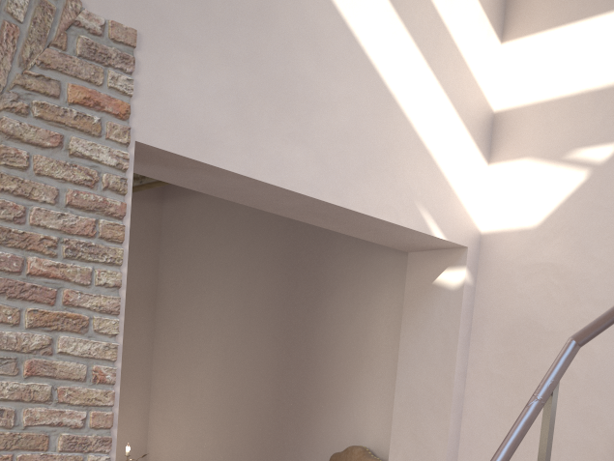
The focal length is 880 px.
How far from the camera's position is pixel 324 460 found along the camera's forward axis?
193 inches

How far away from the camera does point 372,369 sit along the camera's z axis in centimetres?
477

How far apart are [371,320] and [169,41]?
6.64ft

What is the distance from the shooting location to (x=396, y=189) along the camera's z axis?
4.04m

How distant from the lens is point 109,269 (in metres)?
3.07

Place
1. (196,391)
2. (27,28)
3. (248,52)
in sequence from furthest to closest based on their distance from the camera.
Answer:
(196,391), (248,52), (27,28)

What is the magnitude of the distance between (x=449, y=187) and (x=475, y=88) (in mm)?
487

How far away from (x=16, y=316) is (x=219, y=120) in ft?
3.49

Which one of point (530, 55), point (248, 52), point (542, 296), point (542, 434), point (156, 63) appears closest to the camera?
point (542, 434)

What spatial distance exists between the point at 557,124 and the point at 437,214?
654 millimetres

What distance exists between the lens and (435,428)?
4.24 meters

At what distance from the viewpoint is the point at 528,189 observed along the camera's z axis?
4263 millimetres

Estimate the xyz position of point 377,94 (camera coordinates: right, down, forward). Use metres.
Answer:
(0.30, -0.54, 4.00)

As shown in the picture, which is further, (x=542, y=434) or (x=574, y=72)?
(x=574, y=72)

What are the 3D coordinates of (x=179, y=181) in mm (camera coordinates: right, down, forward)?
(-497, -176, 3688)

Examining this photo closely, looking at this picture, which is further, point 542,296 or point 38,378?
point 542,296

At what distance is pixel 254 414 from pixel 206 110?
2.54 metres

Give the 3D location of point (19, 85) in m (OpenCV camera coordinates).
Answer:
(-0.86, -0.41, 2.95)

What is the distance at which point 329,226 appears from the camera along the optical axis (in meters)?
4.22

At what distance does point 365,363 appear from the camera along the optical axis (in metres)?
4.82

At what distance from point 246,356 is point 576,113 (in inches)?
98.6

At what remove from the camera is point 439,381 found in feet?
14.1

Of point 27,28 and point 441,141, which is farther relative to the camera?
point 441,141
